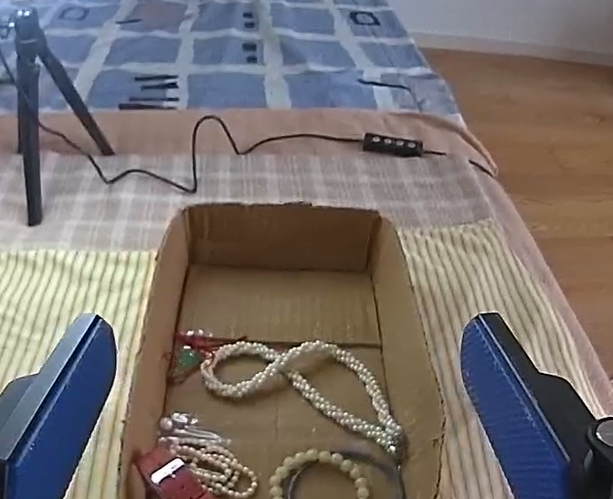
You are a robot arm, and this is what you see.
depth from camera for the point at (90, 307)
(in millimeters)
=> about 423 mm
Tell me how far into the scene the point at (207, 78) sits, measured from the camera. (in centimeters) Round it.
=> about 77 cm
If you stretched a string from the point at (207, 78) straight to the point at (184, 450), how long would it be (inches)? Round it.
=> about 23 in
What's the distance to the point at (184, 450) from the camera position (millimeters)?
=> about 333 mm
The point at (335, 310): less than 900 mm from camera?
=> yes
